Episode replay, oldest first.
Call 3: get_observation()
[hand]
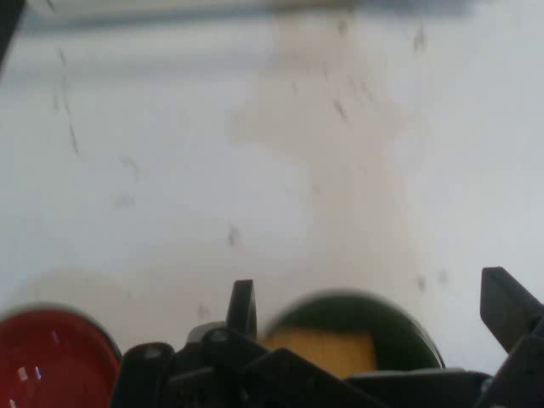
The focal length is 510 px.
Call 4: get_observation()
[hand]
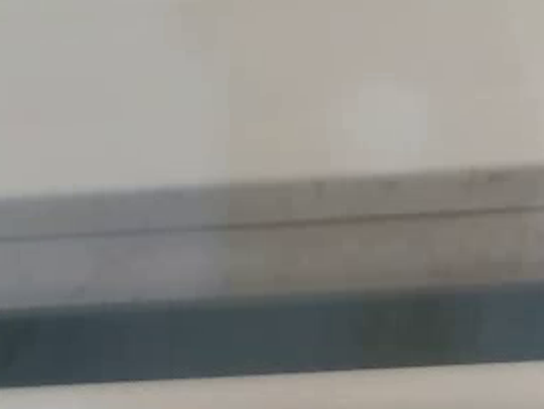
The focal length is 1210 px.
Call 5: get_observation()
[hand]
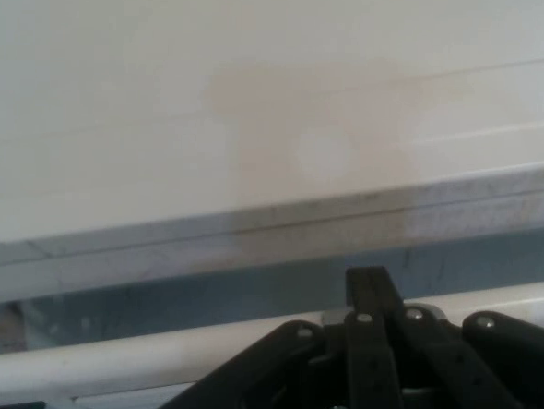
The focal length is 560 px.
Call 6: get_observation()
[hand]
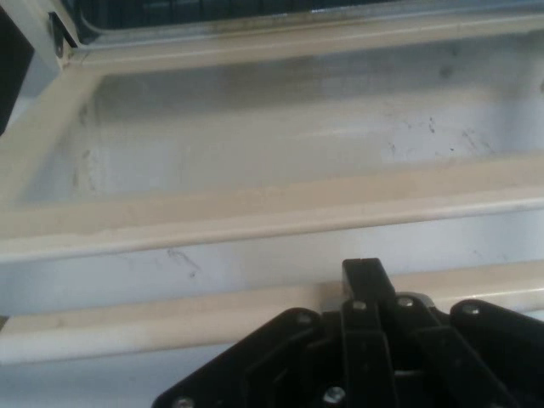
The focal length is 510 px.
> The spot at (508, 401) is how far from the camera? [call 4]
approximately 25.0 centimetres
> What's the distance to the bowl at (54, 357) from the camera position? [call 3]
approximately 43.0 centimetres
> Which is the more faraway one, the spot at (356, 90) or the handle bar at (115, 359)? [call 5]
the spot at (356, 90)
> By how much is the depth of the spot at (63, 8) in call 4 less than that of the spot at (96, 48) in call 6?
8.9 centimetres
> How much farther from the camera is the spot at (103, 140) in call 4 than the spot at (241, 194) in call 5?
5.5 centimetres
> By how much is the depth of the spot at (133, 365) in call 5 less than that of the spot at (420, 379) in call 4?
5.2 centimetres
